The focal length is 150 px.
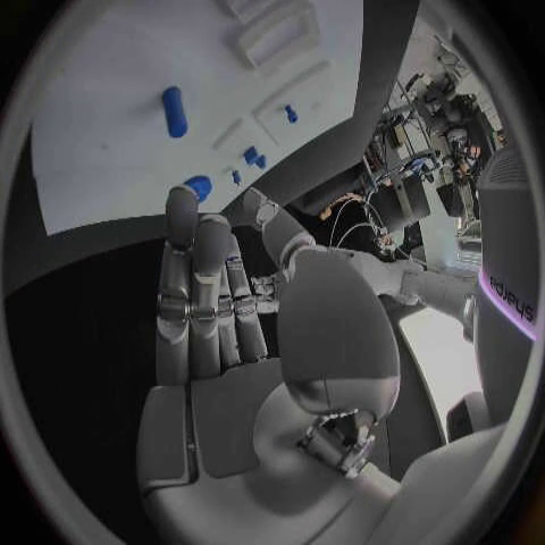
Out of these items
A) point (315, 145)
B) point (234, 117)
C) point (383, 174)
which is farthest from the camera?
point (383, 174)

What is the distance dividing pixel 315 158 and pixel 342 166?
0.829 feet

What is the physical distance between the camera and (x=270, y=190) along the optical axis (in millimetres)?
480

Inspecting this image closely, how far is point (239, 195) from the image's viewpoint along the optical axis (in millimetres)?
419

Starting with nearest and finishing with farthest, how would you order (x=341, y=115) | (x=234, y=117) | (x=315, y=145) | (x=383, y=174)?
(x=234, y=117) → (x=341, y=115) → (x=315, y=145) → (x=383, y=174)

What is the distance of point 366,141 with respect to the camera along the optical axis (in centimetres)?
36.4

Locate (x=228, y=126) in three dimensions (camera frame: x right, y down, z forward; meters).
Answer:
(-0.051, -0.152, 0.162)

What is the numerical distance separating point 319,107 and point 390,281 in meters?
0.37

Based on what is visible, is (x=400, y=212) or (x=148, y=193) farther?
(x=400, y=212)

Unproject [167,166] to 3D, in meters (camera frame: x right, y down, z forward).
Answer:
(-0.137, -0.116, 0.163)

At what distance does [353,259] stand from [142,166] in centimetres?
42.3

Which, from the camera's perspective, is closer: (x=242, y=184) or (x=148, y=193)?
(x=148, y=193)

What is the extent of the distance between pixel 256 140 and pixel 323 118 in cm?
13.0

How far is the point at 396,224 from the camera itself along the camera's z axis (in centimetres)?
99.9

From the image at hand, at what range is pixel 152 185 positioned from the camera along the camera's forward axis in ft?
0.57

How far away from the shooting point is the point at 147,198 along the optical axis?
189 mm

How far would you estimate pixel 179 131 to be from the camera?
0.278 ft

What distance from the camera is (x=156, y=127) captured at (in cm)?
10.4

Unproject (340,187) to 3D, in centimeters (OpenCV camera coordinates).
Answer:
(66.3, -62.1, 124.3)

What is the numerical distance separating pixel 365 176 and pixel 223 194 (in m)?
1.36

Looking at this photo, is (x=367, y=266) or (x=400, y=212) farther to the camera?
(x=400, y=212)

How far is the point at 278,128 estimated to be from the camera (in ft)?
0.67

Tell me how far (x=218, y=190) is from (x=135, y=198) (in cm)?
17.3
